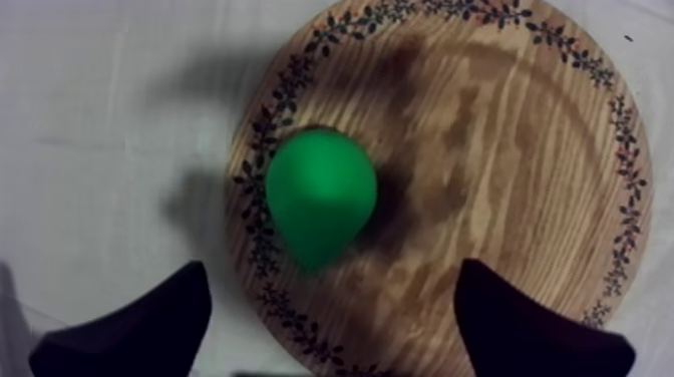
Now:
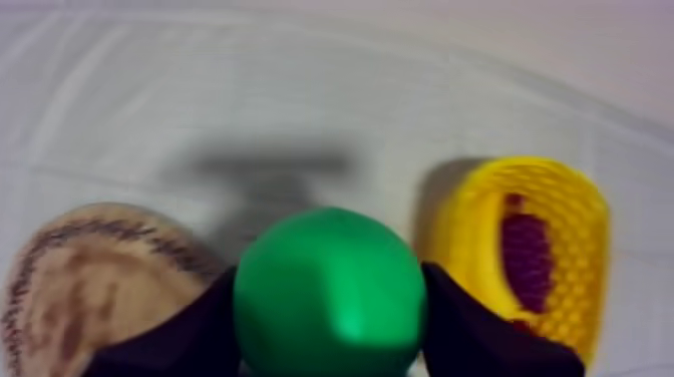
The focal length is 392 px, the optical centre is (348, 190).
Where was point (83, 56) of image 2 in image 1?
out of view
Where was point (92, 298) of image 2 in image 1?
[429, 126]
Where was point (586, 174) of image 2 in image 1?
out of view
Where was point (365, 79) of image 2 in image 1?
out of view
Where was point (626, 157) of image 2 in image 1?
out of view
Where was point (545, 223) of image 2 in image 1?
out of view
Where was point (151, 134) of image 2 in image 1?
out of view
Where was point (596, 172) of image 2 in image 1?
out of view
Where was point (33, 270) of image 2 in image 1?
[303, 95]
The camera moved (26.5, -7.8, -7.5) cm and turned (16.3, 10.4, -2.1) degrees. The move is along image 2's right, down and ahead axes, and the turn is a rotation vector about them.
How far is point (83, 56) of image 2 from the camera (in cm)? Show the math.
Same point in image 1: out of view, so can't triangulate
Depth ≈ 35.9 cm
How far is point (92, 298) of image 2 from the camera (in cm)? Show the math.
Same point in image 1: (429, 126)
Lens distortion: too large to triangulate
Depth ≈ 32.3 cm
